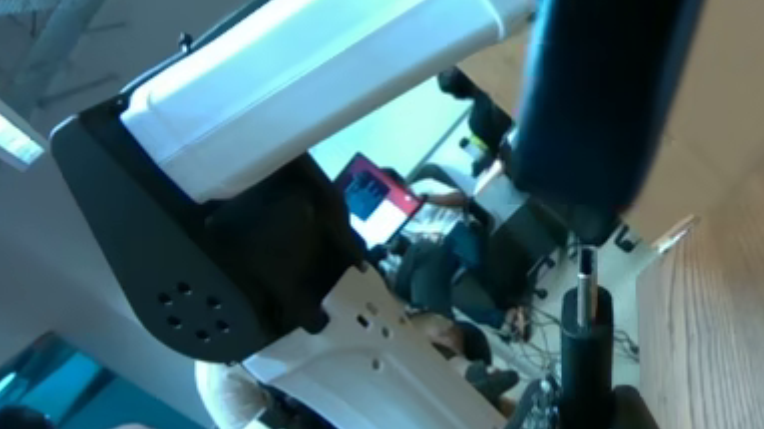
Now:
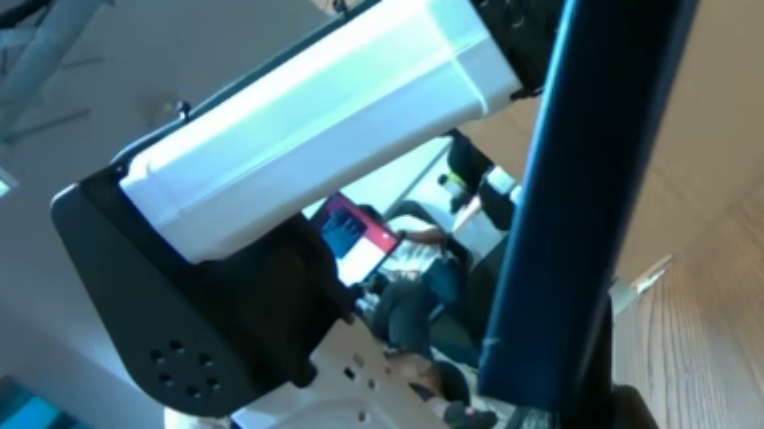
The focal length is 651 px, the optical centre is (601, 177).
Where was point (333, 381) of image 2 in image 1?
[346, 329]
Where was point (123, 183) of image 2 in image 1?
[124, 116]
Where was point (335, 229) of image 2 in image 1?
[358, 192]
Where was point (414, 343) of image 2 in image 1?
[436, 304]
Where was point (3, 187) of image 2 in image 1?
[37, 149]
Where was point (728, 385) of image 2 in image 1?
[752, 346]
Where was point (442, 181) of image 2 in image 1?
[463, 144]
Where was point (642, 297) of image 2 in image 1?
[664, 257]
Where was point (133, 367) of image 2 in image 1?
[140, 310]
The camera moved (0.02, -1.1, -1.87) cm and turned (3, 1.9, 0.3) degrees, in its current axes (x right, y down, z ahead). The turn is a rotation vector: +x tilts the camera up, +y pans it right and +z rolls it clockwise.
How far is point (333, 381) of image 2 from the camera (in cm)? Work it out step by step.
Same point in image 1: (346, 329)
Lens distortion: small
Corrected for the turn = (346, 329) rotated by (-3, -1.9, -0.3) degrees = (318, 369)
Shift in x = 318 - 333 = -15 px
Pixels from centre = 318 - 601 = -283 px
Depth = (focal length × move right - pixels from centre × move ahead) / shift = (651 × 0.02 - (-283) × (-1.87)) / (-15) = (13.02 - 529.21) / (-15) = -516.19 / (-15) = 34.4 cm
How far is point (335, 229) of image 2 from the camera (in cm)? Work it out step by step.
Same point in image 1: (358, 192)
Lens distortion: small
Corrected for the turn = (358, 192) rotated by (-3, -1.9, -0.3) degrees = (333, 228)
Shift in x = 333 - 335 = -2 px, too small to triangulate
Depth ≈ 263.8 cm
